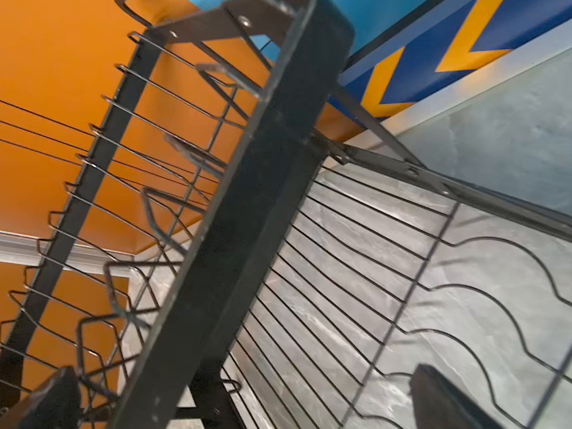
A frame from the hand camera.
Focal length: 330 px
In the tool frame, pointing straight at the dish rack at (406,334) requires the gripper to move down.
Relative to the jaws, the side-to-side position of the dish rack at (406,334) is 13.3 centimetres right.
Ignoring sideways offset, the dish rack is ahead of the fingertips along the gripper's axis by 12.8 centimetres.
